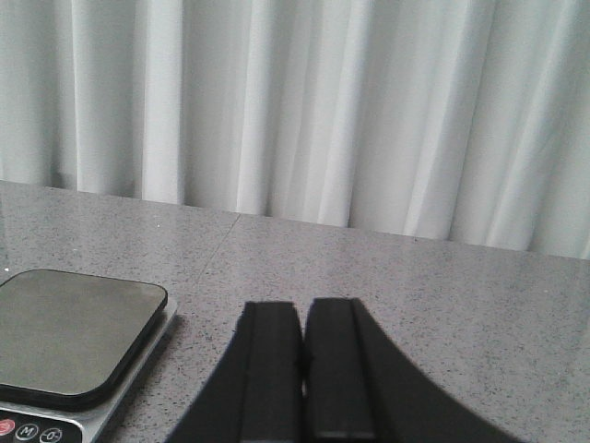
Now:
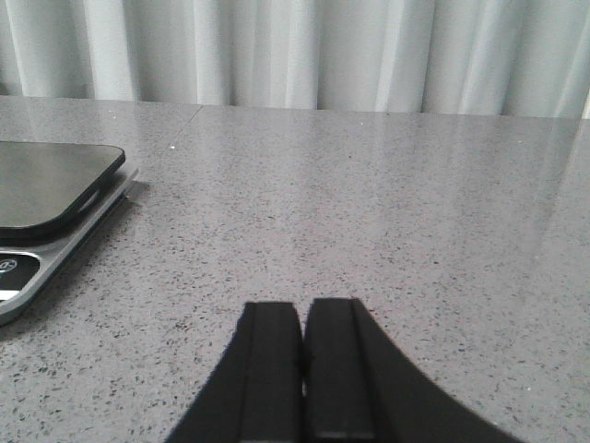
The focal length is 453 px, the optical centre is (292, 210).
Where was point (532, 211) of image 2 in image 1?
[554, 393]
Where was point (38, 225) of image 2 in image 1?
[85, 393]
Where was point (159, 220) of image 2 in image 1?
[191, 369]
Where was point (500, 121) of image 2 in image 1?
[527, 258]
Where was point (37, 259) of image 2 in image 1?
[80, 430]
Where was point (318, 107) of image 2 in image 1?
[349, 225]
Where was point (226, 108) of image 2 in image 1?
[262, 219]
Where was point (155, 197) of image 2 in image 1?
[189, 338]
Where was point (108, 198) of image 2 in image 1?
[149, 348]
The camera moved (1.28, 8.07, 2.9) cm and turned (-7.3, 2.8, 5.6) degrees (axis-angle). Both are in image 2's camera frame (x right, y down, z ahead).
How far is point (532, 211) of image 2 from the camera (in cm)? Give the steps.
In image 1: (554, 393)
Lens distortion: small
Without the rotation = (554, 393) rotated by (7.3, -2.8, -5.6) degrees = (529, 302)
Parallax in y = 302 − 211 = 91 px
Pixels from centre = 302 − 210 = 92 px
Depth = (focal length × move down − pixels from centre × move ahead) ÷ parallax = (453 × 8.07 − 92 × 2.9) ÷ 91 = (3655.71 − 266.8) ÷ 91 = 3388.91 ÷ 91 = 37.2 cm
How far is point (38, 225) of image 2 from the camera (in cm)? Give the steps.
In image 1: (85, 393)
Lens distortion: small
Without the rotation = (85, 393) rotated by (7.3, -2.8, -5.6) degrees = (84, 352)
Parallax in y = 352 − 225 = 127 px
Pixels from centre = 352 − 210 = 142 px
Depth = (focal length × move down − pixels from centre × move ahead) ÷ parallax = (453 × 8.07 − 142 × 2.9) ÷ 127 = (3655.71 − 411.8) ÷ 127 = 3243.91 ÷ 127 = 25.5 cm
